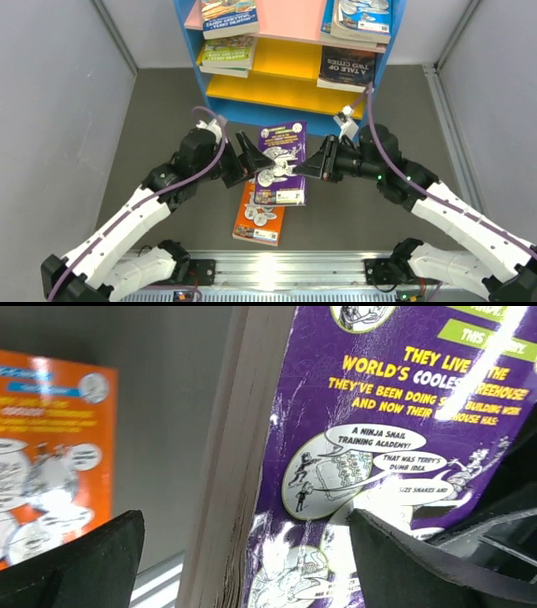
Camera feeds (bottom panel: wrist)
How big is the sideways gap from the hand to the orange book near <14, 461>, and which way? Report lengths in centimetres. 15.6 to the left
